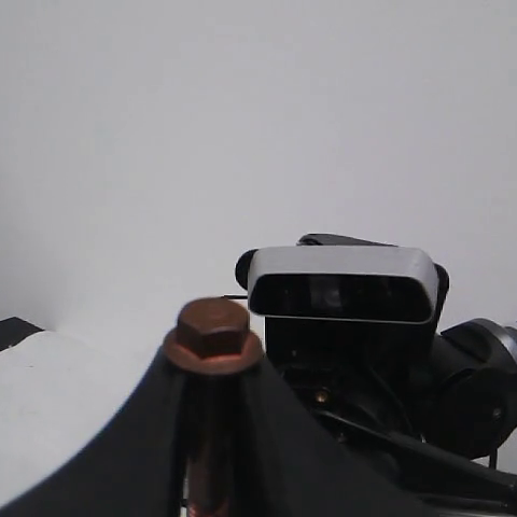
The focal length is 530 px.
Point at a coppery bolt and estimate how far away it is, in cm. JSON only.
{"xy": [211, 323], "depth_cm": 10.0}
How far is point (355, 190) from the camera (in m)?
0.661
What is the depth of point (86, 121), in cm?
79.4
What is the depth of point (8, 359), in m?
0.765
